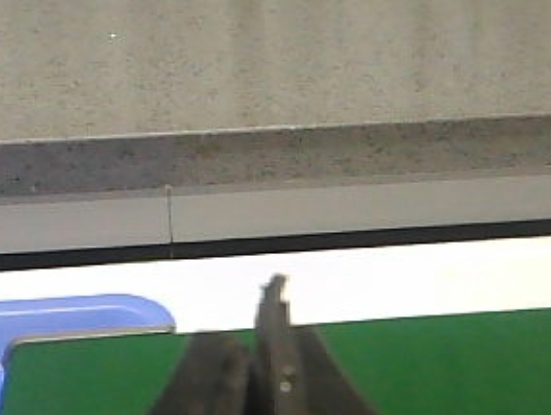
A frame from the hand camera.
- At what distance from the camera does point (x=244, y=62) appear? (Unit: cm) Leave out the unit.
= 70.1
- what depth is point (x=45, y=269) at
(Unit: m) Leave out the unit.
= 0.623
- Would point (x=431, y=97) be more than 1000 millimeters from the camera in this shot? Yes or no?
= No.
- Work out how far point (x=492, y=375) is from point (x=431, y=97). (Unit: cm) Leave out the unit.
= 26.5
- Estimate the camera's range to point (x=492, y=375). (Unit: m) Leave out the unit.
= 0.422
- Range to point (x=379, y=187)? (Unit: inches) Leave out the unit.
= 24.7
